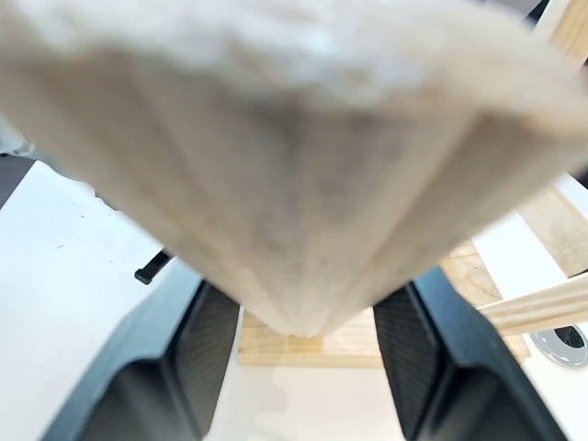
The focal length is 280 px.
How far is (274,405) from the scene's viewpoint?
20.6 centimetres

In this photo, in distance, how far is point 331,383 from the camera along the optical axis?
0.713 ft

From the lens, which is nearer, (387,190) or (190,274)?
(387,190)

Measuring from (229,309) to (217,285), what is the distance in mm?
11

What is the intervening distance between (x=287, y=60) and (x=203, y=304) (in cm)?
5.2

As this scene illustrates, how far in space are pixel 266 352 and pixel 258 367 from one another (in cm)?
1.3

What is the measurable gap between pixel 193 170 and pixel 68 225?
340mm

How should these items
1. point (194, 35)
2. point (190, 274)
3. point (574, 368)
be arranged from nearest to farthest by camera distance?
point (194, 35) → point (190, 274) → point (574, 368)

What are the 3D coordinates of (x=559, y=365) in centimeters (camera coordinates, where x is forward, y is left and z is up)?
(23.6, -22.3, -11.3)

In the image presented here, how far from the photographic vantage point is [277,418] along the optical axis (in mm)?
201

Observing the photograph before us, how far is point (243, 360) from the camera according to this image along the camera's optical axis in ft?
0.727

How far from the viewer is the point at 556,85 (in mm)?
40

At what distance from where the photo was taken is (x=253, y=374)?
218mm

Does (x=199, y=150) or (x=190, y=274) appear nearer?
(x=199, y=150)

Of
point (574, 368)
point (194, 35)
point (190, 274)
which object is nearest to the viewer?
point (194, 35)

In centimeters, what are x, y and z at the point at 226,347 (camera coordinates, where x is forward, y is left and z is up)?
(7.9, 2.0, -3.2)

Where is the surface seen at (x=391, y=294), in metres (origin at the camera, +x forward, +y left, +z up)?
(0.073, -0.025, -0.016)

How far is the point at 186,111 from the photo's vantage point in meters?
0.039

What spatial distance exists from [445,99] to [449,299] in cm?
4.4

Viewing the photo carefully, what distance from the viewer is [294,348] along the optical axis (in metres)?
0.230

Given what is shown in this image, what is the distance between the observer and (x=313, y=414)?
0.665 ft

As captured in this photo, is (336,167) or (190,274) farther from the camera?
(190,274)

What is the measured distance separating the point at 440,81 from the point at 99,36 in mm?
45
